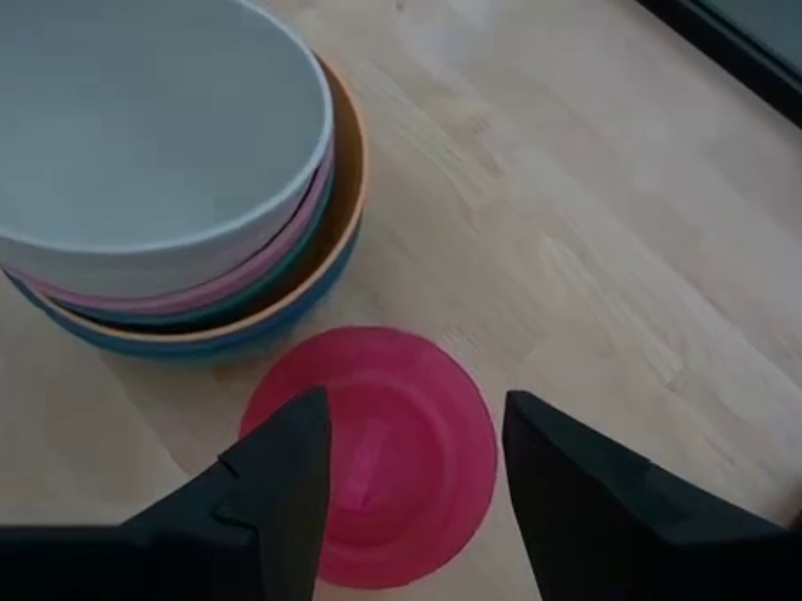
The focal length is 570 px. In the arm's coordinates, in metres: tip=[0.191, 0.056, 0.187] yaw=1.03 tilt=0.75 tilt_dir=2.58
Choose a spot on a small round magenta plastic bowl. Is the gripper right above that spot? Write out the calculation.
Small round magenta plastic bowl: pixel (371, 449)
Where the gripper would land: (371, 501)
Offset right in the picture: about 0.001 m
Offset up in the picture: about 0.026 m
Picture right, in the arm's axes = (cos(yaw), sin(yaw)) = (cos(1.03), sin(1.03)) = (0.515, 0.857)
Picture up, in the arm's axes = (-sin(yaw), cos(yaw)) = (-0.857, 0.515)
Move = offset right * picture right + offset up * picture up = 0.001 * (0.515, 0.857) + 0.026 * (-0.857, 0.515) = (-0.022, 0.014) m
Target = tip + move = (0.191, 0.056) + (-0.022, 0.014) = (0.169, 0.070) m
Length of the move = sqrt((-0.022)^2 + 0.014^2) = 0.026 m
Lined up (within 0.02 m)? 0.026 >= 0.02, so no
